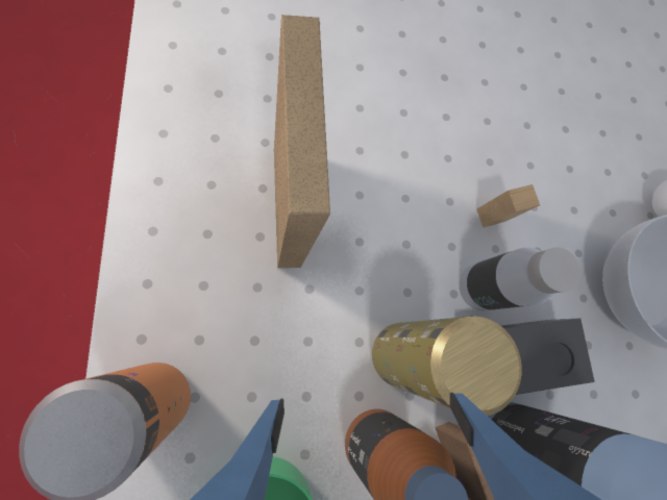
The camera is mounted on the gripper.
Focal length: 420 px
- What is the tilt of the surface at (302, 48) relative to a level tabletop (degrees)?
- roughly 0°
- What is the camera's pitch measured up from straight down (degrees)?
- roughly 15°
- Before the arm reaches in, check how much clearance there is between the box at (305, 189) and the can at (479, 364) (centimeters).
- roughly 9 cm
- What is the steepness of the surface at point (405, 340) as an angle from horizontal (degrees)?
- roughly 90°
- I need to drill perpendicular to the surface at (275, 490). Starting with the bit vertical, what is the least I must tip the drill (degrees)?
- roughly 0°
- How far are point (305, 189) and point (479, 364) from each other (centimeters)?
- roughly 13 cm
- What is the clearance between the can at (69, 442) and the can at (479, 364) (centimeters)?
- roughly 14 cm
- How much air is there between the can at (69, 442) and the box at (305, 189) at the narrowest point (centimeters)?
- roughly 11 cm
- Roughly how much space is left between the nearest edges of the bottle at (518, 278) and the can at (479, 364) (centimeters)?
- roughly 5 cm
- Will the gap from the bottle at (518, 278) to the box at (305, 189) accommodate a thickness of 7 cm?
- yes
